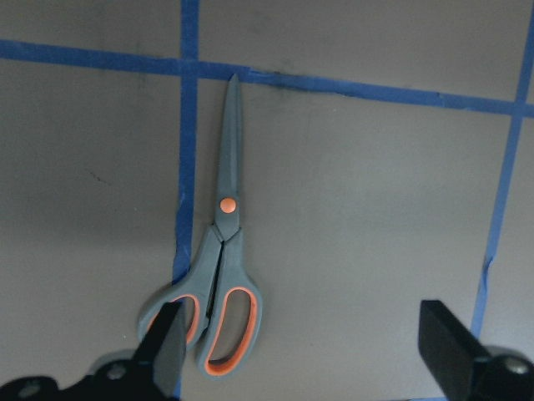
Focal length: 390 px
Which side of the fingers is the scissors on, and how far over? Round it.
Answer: left by 2 inches
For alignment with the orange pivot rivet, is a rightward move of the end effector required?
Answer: no
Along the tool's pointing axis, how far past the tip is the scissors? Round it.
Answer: about 4 inches
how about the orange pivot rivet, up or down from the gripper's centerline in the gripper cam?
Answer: up
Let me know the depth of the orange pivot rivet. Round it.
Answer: about 10 inches
